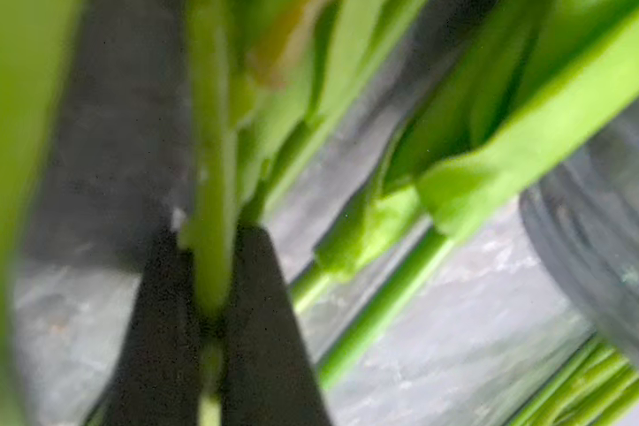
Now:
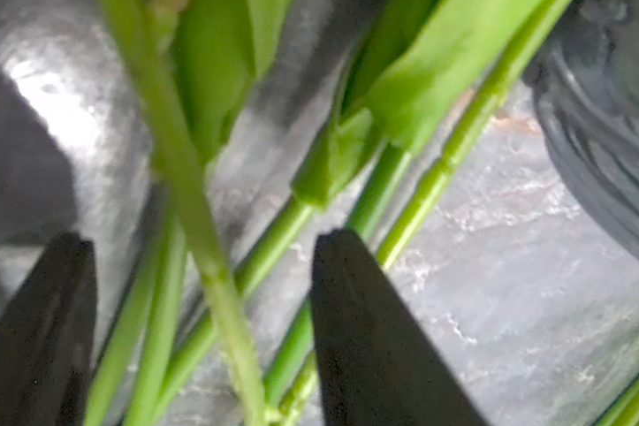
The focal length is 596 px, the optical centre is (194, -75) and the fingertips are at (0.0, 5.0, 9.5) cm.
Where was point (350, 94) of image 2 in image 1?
[393, 170]
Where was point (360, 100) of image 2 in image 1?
[404, 179]
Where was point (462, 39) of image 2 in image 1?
[530, 144]
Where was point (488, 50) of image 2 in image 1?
[551, 155]
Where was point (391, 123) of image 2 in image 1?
[440, 209]
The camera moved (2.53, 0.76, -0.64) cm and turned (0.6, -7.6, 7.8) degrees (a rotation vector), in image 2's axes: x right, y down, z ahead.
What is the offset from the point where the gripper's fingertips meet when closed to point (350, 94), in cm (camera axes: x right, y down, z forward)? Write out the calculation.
Match in image 1: (393, 170)
Lens distortion: small
Corrected for the turn = (393, 170) rotated by (-0.6, 7.6, -7.8) degrees = (521, 155)
Shift in x = 521 - 350 = 171 px
Pixels from centre = 521 - 194 = 327 px
Depth = (focal length * move right - pixels from centre * move ahead) / shift = (596 * 2.53 - 327 * (-0.64)) / 171 = (1507.88 - (-209.28)) / 171 = 1717.16 / 171 = 10.0 cm
Right of the camera ~ 2.6 cm
Down from the camera ~ 2.7 cm
Offset = (right, down, depth) - fingertips = (2.6, 2.7, 10.0) - (0.0, 5.0, 9.5) = (2.6, -2.3, 0.5) cm
Between the fingers? no
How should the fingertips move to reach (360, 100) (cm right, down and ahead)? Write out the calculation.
Match in image 1: (404, 179)
Lens distortion: small
Corrected for the turn = (404, 179) rotated by (-0.6, 7.6, -7.8) degrees = (535, 164)
Shift in x = 535 - 360 = 175 px
Pixels from centre = 535 - 194 = 341 px
Depth = (focal length * move right - pixels from centre * move ahead) / shift = (596 * 2.53 - 341 * (-0.64)) / 175 = (1507.88 - (-218.24)) / 175 = 1726.12 / 175 = 9.9 cm
Right of the camera ~ 2.7 cm
Down from the camera ~ 2.7 cm
Offset = (right, down, depth) - fingertips = (2.7, 2.7, 9.9) - (0.0, 5.0, 9.5) = (2.7, -2.3, 0.4) cm
Between the fingers? no
